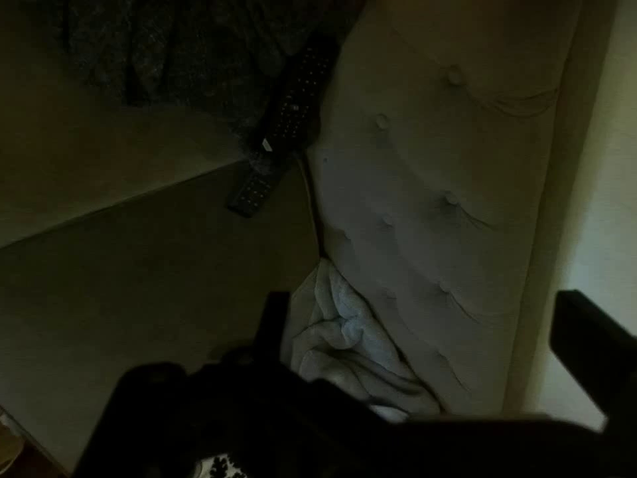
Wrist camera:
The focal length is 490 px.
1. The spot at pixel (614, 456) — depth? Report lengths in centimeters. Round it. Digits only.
7
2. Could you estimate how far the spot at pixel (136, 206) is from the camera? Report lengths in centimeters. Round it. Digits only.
67
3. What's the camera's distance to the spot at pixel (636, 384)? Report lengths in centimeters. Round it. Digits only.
9
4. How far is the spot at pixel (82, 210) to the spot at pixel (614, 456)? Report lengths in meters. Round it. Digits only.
0.66
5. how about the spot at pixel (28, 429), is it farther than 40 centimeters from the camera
Yes.
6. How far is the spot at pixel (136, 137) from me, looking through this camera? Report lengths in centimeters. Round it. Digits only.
60
